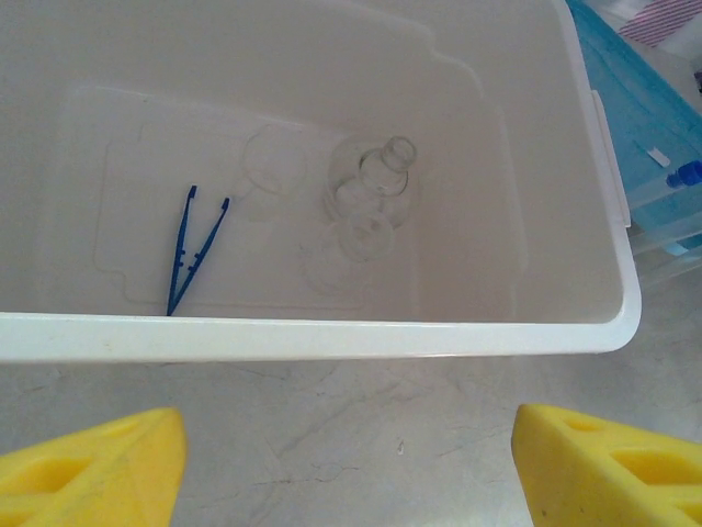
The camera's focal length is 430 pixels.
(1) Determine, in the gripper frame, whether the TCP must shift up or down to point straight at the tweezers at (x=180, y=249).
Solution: down
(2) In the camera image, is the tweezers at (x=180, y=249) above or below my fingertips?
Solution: above
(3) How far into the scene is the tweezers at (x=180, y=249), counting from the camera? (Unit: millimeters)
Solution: 298 mm
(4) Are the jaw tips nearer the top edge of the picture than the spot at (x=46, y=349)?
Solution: no
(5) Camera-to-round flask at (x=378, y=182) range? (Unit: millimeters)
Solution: 333 mm
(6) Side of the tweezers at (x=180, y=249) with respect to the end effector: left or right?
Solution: left
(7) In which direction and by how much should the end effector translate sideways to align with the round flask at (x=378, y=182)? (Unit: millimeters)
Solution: right by 26 mm
